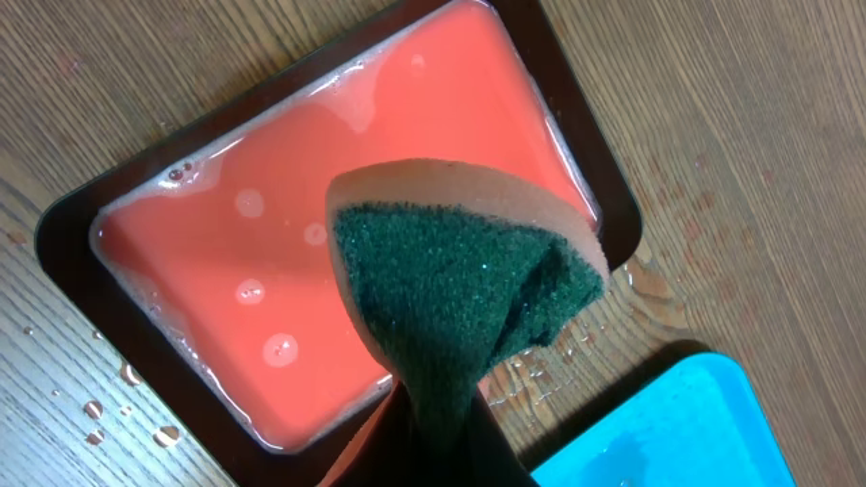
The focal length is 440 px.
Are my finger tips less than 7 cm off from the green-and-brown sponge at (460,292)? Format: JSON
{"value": true}
